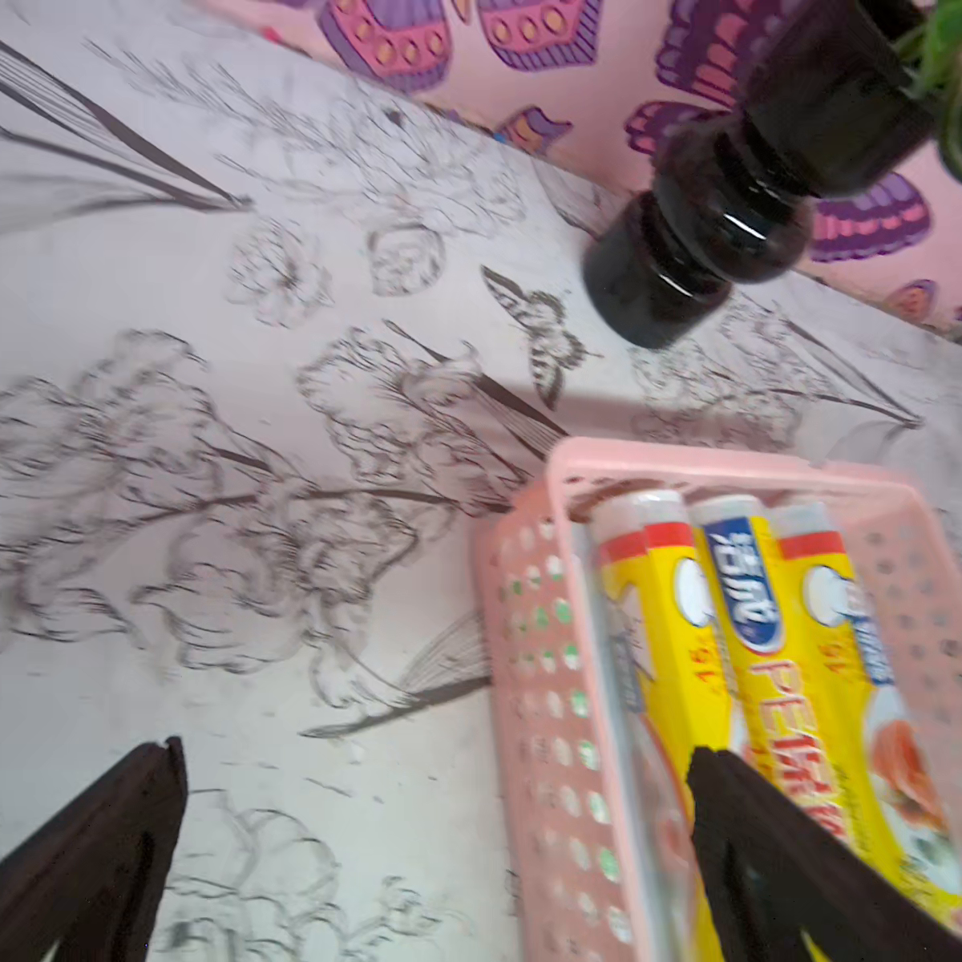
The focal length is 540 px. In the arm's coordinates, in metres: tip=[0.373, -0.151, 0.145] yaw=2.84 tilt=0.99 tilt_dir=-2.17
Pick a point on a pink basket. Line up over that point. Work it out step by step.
Pink basket: at (584, 856)
Spot straight below the gripper: (298, 767)
Offset right in the picture ≈ 0.093 m
Offset up in the picture ≈ -0.027 m
Picture right, in the arm's axes = (cos(yaw), sin(yaw)) = (cos(2.84), sin(2.84)) = (-0.955, 0.297)
Picture up, in the arm's axes = (-sin(yaw), cos(yaw)) = (-0.297, -0.955)
Move = offset right × picture right + offset up × picture up = 0.093 × (-0.955, 0.297) + (-0.027) × (-0.297, -0.955) = (-0.081, 0.053) m
Target = tip + move = (0.373, -0.151) + (-0.081, 0.053) = (0.292, -0.098) m
Distance to move = √((-0.081)² + 0.053²) = 0.097 m
Lined up before moving (within 0.02 m)? 0.097 ≥ 0.02, so no
